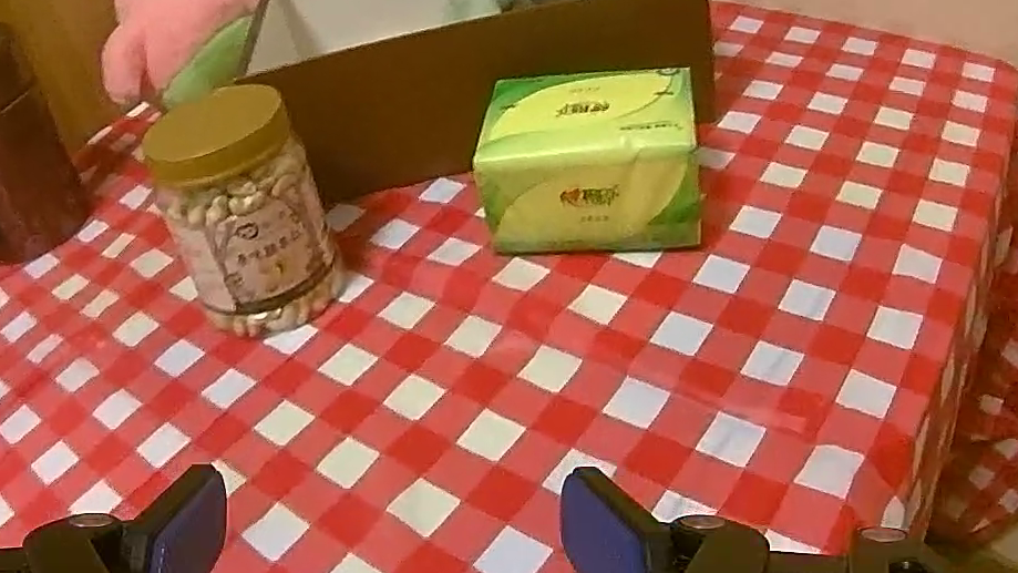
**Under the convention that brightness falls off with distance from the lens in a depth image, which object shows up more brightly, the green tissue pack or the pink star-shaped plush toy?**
the green tissue pack

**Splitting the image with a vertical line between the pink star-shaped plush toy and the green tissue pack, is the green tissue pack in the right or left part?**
right

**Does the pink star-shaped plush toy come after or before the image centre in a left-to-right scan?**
before

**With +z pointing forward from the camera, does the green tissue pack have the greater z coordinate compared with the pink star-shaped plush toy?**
no

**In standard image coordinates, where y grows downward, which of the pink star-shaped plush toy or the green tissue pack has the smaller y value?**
the pink star-shaped plush toy

